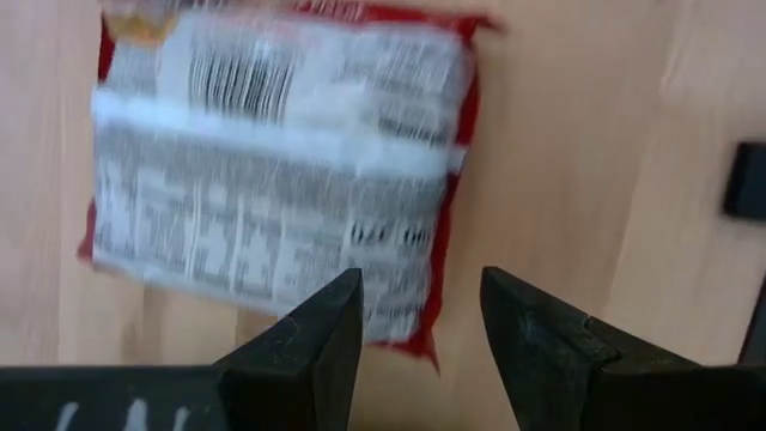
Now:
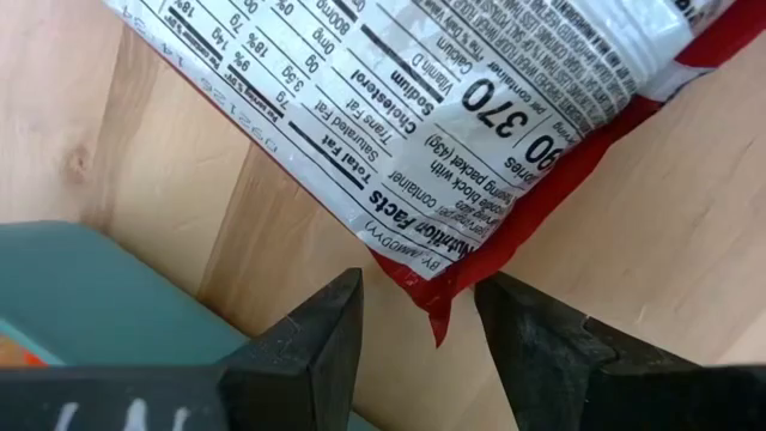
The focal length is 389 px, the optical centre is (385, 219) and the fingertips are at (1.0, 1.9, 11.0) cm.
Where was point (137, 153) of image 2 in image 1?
[167, 327]
